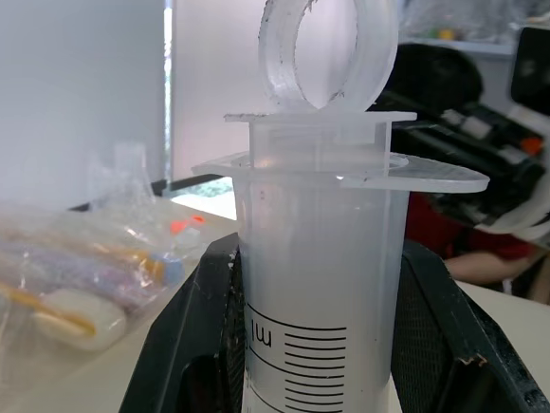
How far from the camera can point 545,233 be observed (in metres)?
0.207

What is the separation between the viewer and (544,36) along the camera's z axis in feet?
0.534

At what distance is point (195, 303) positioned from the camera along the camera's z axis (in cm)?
7.0

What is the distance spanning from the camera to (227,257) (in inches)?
3.26

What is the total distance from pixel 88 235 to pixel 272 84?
0.361 m

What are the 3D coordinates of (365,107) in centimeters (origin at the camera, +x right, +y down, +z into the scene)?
(1.8, -1.9, 7.3)

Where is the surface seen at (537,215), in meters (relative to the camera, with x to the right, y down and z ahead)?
(0.142, 0.005, 0.199)

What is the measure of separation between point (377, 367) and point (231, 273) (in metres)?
0.038

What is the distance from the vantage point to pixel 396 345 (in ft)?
0.268

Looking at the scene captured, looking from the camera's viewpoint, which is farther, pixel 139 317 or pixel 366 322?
pixel 139 317

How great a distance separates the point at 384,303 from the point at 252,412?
4.3 centimetres

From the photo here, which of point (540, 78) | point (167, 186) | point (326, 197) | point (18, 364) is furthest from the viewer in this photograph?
point (167, 186)

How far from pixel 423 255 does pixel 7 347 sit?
323 mm

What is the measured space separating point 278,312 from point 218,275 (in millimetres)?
14

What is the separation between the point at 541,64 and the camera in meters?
0.164

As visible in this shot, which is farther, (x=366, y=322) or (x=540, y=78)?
(x=540, y=78)

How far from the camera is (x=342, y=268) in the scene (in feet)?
0.235

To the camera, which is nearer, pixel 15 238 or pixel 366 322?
pixel 366 322

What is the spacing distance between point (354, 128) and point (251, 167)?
0.85 inches

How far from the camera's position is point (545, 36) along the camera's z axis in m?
0.162

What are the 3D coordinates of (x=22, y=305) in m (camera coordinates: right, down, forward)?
(-0.198, 0.078, 0.288)

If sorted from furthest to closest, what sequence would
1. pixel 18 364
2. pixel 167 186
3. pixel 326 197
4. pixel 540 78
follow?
pixel 167 186
pixel 18 364
pixel 540 78
pixel 326 197

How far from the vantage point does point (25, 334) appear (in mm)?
283
